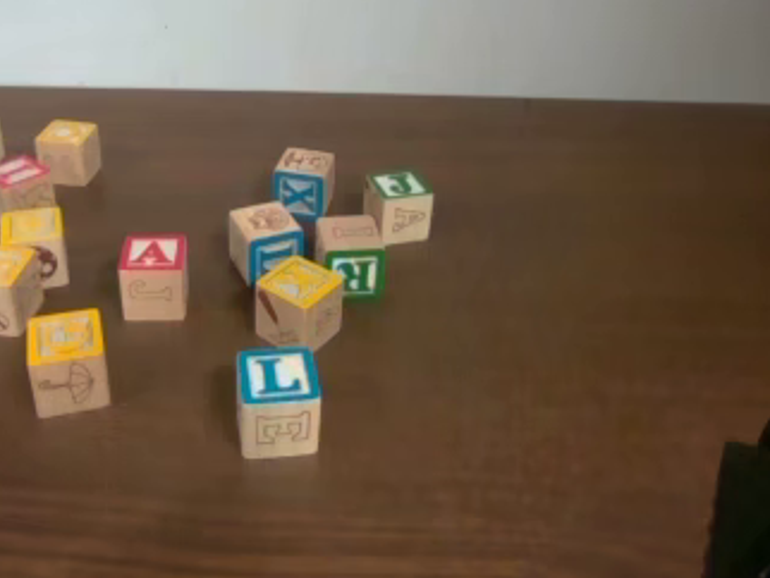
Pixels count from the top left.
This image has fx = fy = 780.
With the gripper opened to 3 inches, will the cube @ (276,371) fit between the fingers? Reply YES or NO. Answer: YES
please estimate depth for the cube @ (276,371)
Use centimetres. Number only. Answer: 30.5
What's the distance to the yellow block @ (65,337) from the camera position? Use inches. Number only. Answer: 12.7
